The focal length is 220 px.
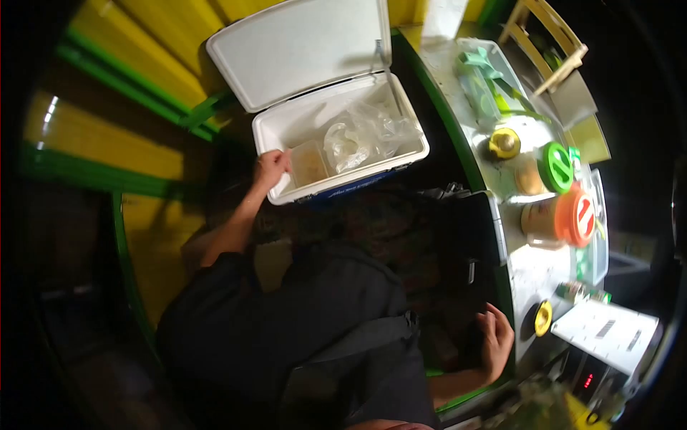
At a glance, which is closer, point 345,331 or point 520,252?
point 345,331

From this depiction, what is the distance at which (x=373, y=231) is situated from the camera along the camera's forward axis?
1414 millimetres

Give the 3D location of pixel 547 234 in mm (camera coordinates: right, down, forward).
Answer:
(484, 65, 388)

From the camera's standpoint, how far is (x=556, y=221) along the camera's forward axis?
35.0cm

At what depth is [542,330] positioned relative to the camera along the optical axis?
42.5cm

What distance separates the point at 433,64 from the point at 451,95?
129 mm

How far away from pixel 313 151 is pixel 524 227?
0.751m

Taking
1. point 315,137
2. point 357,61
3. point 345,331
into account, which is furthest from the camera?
point 315,137

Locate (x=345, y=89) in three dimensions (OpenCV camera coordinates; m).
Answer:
(-0.024, -0.379, 0.639)

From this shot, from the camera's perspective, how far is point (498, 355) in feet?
0.941

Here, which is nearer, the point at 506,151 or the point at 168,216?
the point at 506,151

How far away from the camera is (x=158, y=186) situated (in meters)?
0.964

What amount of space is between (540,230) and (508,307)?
0.893 ft

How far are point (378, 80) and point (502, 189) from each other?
0.509 meters

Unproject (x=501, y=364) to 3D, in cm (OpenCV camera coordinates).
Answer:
(29.5, 30.9, 27.7)

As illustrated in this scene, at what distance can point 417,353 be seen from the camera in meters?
0.250

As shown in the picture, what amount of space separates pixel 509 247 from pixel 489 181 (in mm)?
198

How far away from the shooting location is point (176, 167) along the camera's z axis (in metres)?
1.163

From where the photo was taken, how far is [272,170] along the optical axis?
508 mm

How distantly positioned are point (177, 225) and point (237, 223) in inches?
44.00

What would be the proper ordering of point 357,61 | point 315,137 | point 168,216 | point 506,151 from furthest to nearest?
point 168,216 → point 315,137 → point 357,61 → point 506,151

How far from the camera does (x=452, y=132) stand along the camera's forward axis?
22.65 inches

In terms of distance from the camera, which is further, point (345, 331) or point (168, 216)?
point (168, 216)
